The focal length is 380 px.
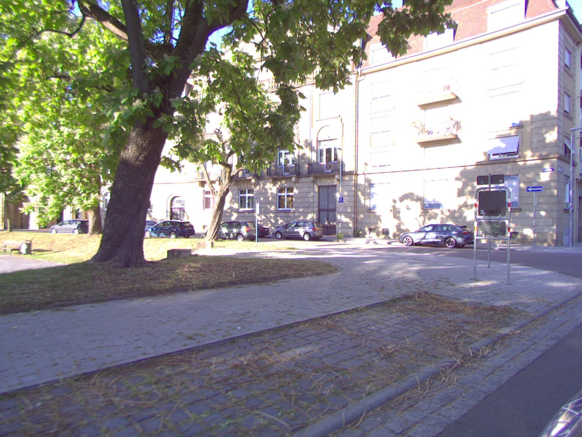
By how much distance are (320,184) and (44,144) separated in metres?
22.4

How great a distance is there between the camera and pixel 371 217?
32835 mm

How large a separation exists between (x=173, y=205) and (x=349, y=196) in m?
20.9

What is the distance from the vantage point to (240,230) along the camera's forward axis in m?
26.5

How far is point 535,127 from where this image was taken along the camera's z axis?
2553 cm

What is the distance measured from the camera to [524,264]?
13.0 m

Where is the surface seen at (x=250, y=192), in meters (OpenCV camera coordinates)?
(-4.25, -2.58, 39.31)

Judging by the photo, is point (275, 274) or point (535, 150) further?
point (535, 150)

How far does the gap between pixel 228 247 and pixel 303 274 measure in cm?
725

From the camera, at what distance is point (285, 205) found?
3739 centimetres

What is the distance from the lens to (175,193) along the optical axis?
42903mm

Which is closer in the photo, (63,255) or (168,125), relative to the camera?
(168,125)

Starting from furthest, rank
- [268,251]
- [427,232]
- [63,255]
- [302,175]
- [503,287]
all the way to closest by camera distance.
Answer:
[302,175]
[427,232]
[63,255]
[268,251]
[503,287]

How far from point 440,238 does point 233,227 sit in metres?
13.5

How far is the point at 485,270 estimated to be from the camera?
1114 cm

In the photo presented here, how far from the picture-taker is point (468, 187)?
28.2 m

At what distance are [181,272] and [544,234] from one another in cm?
2516

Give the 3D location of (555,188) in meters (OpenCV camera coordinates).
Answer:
(16.33, -1.78, 24.78)

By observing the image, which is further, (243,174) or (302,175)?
(243,174)

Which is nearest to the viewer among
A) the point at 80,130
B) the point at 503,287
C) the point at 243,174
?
the point at 503,287

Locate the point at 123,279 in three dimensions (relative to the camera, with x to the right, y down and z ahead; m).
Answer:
(-3.08, 1.08, 6.84)

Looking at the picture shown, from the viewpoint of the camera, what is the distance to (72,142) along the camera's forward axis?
40.7 ft

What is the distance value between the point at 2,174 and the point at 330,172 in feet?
85.5
